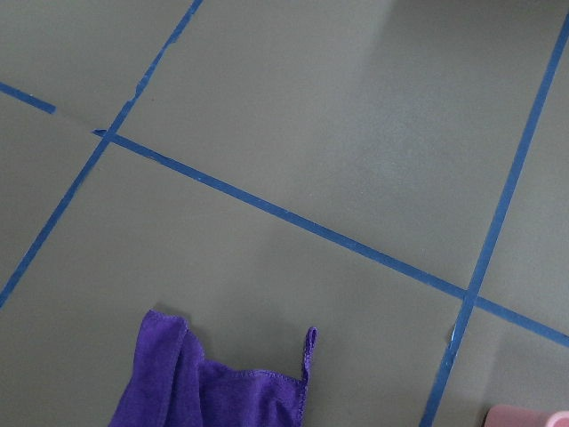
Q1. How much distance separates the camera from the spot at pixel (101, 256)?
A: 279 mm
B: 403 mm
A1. B

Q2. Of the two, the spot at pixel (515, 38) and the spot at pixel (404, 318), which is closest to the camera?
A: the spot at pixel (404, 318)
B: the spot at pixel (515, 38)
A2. A

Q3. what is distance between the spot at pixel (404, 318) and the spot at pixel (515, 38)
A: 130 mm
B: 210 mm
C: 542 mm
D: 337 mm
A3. D

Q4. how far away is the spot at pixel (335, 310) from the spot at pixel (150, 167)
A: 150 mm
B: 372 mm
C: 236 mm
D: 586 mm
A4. C

